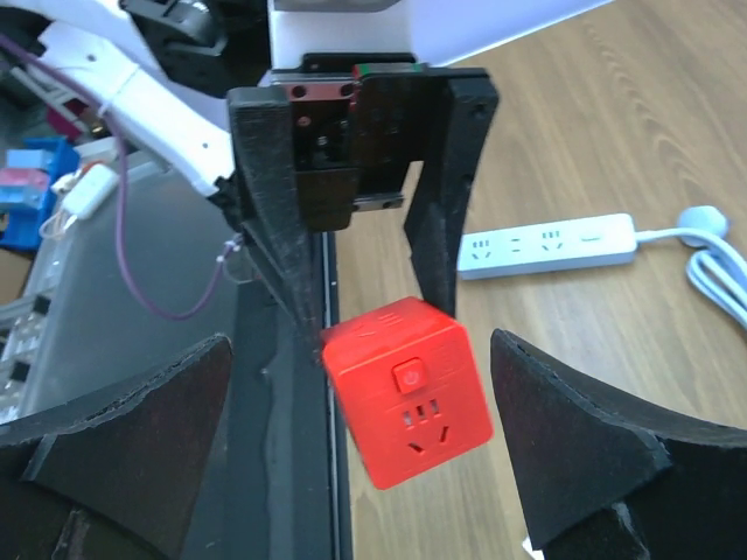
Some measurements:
> To centre the white power strip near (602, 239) in view, should the wrist camera pan left or right?
right
> To get the white power strip sharp after focusing on the red cube socket, would the focus have to move closer in?
no
> If the white power strip had to be moved to sit on the centre marker, should it go right or left?
left
> If paint floods the photo upward from the bottom, does the white power strip stay clear of it longer than the red cube socket?
yes
> If both were identical tools, which would look smaller to this wrist camera, the white power strip or the red cube socket?
the white power strip
